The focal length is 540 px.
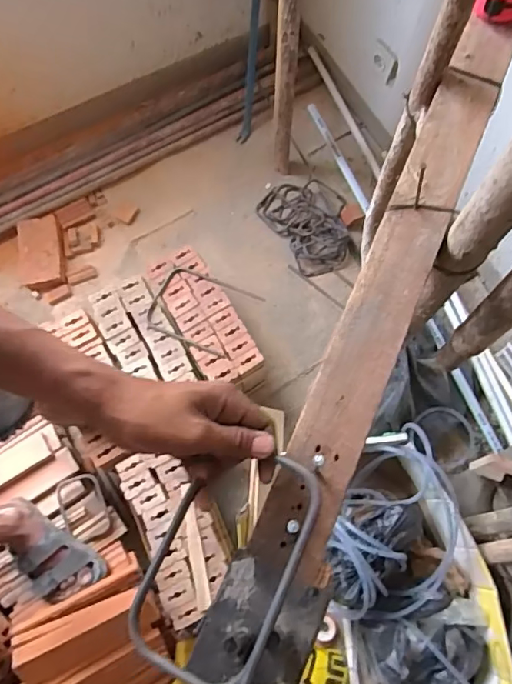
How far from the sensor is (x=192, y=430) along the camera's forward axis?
37.3 cm

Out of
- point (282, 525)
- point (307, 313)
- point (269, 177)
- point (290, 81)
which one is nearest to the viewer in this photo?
point (282, 525)

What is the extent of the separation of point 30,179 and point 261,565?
1.447 meters

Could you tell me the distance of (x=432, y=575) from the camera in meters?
1.128

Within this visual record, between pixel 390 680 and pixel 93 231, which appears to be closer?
pixel 390 680

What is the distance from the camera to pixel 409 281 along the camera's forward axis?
47.2cm

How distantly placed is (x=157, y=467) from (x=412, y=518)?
0.545m

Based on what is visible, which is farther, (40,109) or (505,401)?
(40,109)

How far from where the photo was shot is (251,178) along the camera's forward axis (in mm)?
1627

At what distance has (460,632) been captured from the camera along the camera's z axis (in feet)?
3.548

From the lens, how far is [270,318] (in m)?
1.480

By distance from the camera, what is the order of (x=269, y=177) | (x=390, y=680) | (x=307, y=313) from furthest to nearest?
(x=269, y=177) > (x=307, y=313) > (x=390, y=680)

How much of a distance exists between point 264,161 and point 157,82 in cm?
39.1

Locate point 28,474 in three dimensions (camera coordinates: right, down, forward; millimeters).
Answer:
(-470, 275, 1180)

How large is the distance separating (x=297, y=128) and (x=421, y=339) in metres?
0.789

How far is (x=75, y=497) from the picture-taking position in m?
1.175

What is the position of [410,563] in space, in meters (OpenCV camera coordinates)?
(0.347, 0.492, 1.195)

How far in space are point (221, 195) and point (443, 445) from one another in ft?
3.088

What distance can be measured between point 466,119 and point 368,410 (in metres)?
0.303

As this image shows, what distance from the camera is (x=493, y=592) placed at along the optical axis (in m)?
1.071

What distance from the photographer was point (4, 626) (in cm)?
113.4

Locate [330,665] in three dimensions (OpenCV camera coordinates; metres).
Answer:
(0.171, 0.719, 1.213)

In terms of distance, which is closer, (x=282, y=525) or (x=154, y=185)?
(x=282, y=525)
